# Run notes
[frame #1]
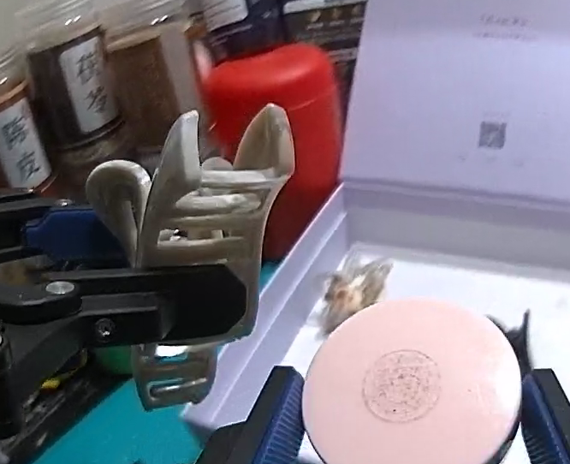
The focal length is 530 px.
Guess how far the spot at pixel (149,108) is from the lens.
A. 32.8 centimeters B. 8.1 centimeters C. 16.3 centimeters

A

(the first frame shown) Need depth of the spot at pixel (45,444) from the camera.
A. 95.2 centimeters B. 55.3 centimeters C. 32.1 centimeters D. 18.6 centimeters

C

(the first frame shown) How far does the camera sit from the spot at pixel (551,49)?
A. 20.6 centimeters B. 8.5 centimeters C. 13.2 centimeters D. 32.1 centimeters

D

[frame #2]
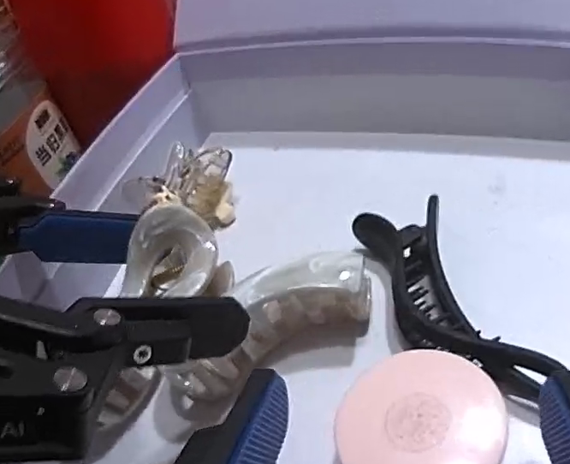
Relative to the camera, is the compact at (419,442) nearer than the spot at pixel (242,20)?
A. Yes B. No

A

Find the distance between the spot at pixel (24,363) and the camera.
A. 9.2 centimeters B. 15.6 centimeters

A

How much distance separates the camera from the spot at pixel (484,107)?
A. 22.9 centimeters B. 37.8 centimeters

A

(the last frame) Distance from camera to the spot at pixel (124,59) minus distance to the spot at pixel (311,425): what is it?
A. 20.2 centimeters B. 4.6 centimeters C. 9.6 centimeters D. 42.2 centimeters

C

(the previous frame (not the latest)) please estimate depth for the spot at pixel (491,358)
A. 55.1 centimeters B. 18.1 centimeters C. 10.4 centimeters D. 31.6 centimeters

C

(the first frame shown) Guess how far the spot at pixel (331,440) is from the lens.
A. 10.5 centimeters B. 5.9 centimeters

A

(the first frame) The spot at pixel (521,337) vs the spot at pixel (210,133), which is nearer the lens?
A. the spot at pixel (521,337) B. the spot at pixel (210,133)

A

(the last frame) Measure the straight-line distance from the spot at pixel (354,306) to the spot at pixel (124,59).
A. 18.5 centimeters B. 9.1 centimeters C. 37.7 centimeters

A

